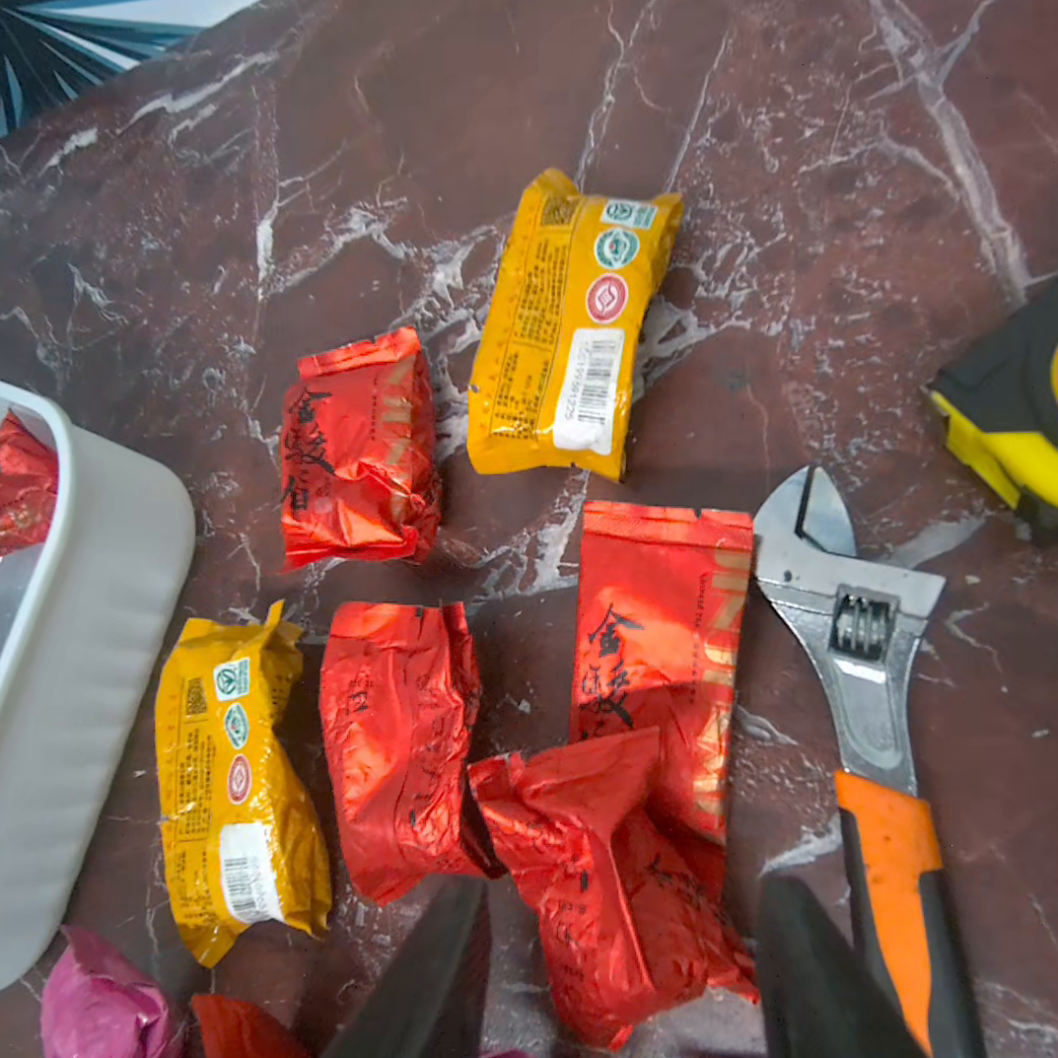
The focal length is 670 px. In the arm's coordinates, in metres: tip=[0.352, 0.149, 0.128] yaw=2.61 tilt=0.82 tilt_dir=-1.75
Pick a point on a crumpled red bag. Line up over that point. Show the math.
Crumpled red bag: pixel (591, 827)
Spot straight below the gripper: (756, 826)
Error right in the picture ~ -0.032 m
Error up in the picture ~ 0.003 m
Picture right, in the arm's axes = (cos(yaw), sin(yaw)) = (cos(2.61), sin(2.61)) = (-0.862, 0.507)
Picture up, in the arm's axes = (-sin(yaw), cos(yaw)) = (-0.507, -0.862)
Move = error right * picture right + error up * picture up = -0.032 * (-0.862, 0.507) + 0.003 * (-0.507, -0.862) = (0.026, -0.019) m
Goal = tip + move = (0.352, 0.149) + (0.026, -0.019) = (0.378, 0.130) m
Distance to move = sqrt(0.026**2 + (-0.019)**2) = 0.032 m
Lined up before moving (within 0.02 m)? 0.032 >= 0.02, so no
